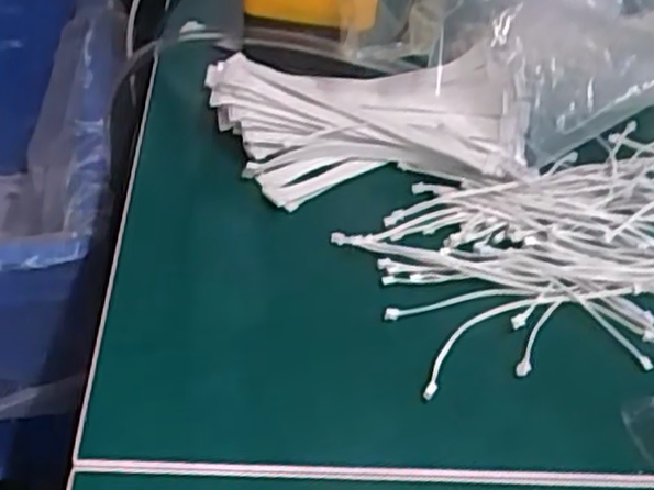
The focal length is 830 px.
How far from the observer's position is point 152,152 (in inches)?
16.21

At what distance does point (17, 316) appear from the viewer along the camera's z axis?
0.553 meters

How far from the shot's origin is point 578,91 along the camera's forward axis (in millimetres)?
386

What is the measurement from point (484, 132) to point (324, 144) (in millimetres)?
80

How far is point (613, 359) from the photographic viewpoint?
1.106ft

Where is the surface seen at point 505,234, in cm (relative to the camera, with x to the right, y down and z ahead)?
(8.0, -0.5, 37.5)

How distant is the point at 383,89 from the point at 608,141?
0.119m

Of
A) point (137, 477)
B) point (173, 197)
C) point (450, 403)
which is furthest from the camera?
point (173, 197)

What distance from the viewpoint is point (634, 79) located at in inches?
14.99

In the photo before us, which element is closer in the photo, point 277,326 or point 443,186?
point 277,326

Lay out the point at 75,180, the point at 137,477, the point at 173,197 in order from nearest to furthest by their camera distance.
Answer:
the point at 137,477 < the point at 173,197 < the point at 75,180

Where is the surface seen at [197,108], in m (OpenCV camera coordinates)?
(-0.067, -0.071, 0.429)

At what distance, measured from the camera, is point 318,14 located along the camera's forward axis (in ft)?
1.399

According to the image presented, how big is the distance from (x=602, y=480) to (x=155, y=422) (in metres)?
0.159

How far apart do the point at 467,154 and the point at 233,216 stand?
118mm

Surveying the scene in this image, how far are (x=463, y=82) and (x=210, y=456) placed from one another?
0.238 m

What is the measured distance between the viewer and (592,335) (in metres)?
0.345

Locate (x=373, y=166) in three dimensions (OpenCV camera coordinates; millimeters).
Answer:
(23, -39, 407)

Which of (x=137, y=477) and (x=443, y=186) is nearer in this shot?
(x=137, y=477)

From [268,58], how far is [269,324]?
15.8 cm

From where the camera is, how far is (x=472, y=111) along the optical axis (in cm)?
41.6

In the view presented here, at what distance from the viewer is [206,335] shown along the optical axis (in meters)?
0.325

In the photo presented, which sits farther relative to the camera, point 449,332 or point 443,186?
point 443,186
